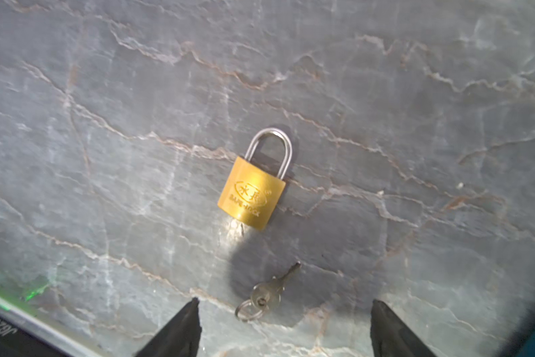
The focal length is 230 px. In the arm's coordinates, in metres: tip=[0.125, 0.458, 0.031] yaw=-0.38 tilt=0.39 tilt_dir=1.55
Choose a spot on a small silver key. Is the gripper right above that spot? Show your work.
Small silver key: pixel (264, 300)
Going straight down, the gripper lands at: (288, 286)
Gap right in the image ≈ -0.012 m
Gap up in the image ≈ -0.009 m
Image right, in the arm's axes = (cos(yaw), sin(yaw)) = (cos(-0.38), sin(-0.38)) = (0.929, -0.371)
Image up, in the arm's axes = (-sin(yaw), cos(yaw)) = (0.371, 0.929)
Move = gap right · image right + gap up · image up = -0.012 · (0.929, -0.371) + (-0.009) · (0.371, 0.929) = (-0.014, -0.004) m
Target = tip + move = (0.125, 0.458) + (-0.014, -0.004) = (0.111, 0.454) m
Distance to move = √((-0.014)² + (-0.004)²) = 0.015 m
Lined up (within 0.02 m)? 0.015 < 0.02, so yes
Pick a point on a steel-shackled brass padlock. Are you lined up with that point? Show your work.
Steel-shackled brass padlock: pixel (253, 189)
Going straight down, the gripper lands at: (288, 286)
Gap right in the image ≈ -0.014 m
Gap up in the image ≈ 0.047 m
Image right, in the arm's axes = (cos(yaw), sin(yaw)) = (cos(-0.38), sin(-0.38)) = (0.929, -0.371)
Image up, in the arm's axes = (-sin(yaw), cos(yaw)) = (0.371, 0.929)
Move = gap right · image right + gap up · image up = -0.014 · (0.929, -0.371) + 0.047 · (0.371, 0.929) = (0.004, 0.049) m
Target = tip + move = (0.125, 0.458) + (0.004, 0.049) = (0.129, 0.507) m
Distance to move = √(0.004² + 0.049²) = 0.049 m
Lined up (within 0.02 m)? 0.049 ≥ 0.02, so no
